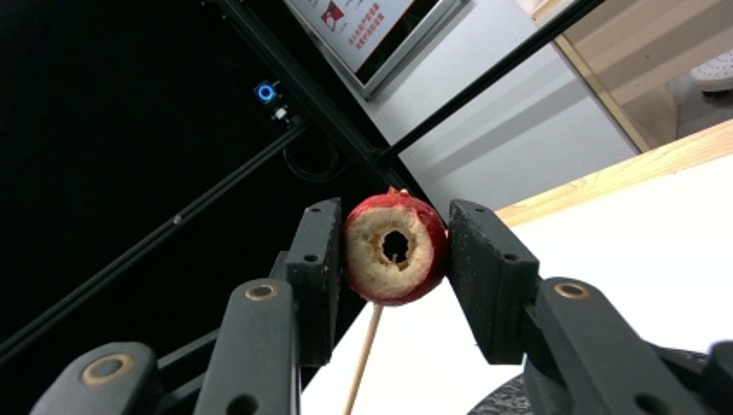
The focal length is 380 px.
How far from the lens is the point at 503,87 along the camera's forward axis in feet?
4.834

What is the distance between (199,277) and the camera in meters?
1.204

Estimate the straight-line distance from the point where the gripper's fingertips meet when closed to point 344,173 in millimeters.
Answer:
1541

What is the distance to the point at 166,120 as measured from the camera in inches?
50.02

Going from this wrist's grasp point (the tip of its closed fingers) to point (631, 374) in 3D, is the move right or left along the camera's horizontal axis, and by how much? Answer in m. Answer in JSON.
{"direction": "right", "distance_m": 0.025}

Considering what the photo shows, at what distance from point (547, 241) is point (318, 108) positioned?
50.05 inches

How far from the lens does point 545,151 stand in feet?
4.963

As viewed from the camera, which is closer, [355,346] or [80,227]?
[355,346]

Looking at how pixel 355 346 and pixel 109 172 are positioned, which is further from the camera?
pixel 109 172

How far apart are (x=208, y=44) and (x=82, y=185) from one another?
69.6cm

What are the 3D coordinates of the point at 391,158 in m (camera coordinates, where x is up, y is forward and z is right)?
(0.206, 1.585, 0.109)

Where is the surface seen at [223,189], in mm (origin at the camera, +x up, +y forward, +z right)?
(61, 1297, -490)

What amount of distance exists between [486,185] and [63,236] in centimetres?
158.1

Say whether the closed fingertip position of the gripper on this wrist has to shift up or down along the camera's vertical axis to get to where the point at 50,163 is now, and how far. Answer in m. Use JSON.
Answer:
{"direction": "up", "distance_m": 0.131}

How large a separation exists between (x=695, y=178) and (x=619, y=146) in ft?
4.210

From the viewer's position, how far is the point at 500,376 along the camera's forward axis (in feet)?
0.890

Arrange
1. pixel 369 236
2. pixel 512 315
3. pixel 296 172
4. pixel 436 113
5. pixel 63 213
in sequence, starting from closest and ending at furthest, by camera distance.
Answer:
1. pixel 512 315
2. pixel 369 236
3. pixel 63 213
4. pixel 436 113
5. pixel 296 172

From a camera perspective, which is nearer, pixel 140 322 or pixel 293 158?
pixel 140 322

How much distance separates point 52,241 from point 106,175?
9.06 inches

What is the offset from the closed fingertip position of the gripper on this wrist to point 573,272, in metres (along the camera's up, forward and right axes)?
(-0.046, 0.191, 0.160)

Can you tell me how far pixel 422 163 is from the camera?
187.7cm

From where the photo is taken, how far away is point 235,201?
134.0cm

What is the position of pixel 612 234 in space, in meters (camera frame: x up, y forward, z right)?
(-0.022, 0.305, 0.202)

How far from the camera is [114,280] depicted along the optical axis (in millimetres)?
1052

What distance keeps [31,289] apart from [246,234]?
1.921 feet

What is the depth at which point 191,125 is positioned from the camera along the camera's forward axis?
1.315 meters

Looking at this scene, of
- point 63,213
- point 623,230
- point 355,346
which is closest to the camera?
point 623,230
